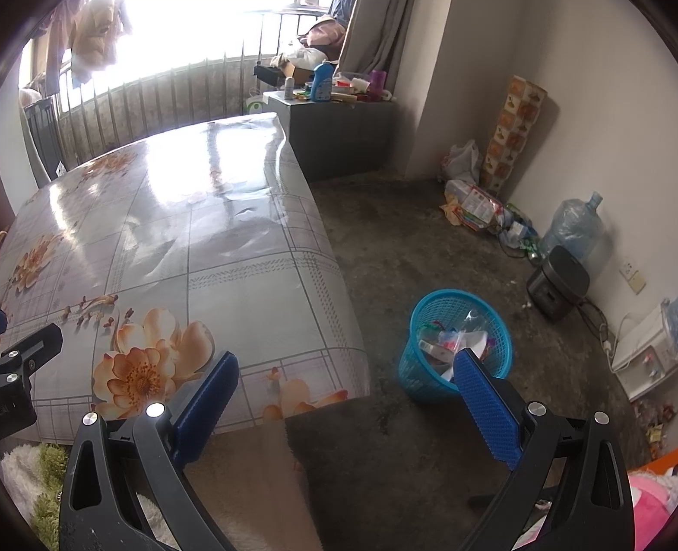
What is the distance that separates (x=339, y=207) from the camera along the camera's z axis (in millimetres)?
1122

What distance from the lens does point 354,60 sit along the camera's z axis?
109.7cm

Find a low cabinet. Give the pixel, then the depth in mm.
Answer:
[340,131], 1093 mm

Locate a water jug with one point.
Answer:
[573,230]

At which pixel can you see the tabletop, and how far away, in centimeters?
(167, 204), 27.2 centimeters

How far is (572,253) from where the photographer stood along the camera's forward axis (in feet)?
2.846

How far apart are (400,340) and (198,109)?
237.5 cm

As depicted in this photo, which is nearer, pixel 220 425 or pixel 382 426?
pixel 220 425

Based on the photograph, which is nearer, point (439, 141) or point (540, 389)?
point (540, 389)

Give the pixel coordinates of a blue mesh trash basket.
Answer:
(455,347)

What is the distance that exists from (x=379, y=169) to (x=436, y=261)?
0.723 meters

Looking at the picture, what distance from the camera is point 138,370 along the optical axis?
0.142m

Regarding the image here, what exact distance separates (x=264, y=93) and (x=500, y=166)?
4.325ft

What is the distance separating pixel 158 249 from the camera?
225mm

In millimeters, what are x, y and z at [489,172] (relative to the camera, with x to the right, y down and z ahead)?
(854, -596, 1257)

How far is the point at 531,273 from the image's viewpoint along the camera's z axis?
1.002 m

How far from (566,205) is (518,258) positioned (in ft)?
1.246

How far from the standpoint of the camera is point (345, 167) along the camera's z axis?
4.171 feet

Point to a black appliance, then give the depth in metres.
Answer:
(556, 286), 0.743 metres

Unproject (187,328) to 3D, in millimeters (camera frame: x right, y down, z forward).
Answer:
(-114, 39, 174)

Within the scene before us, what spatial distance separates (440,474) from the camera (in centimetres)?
48.7

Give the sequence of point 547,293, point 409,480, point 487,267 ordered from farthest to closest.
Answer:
point 487,267
point 547,293
point 409,480
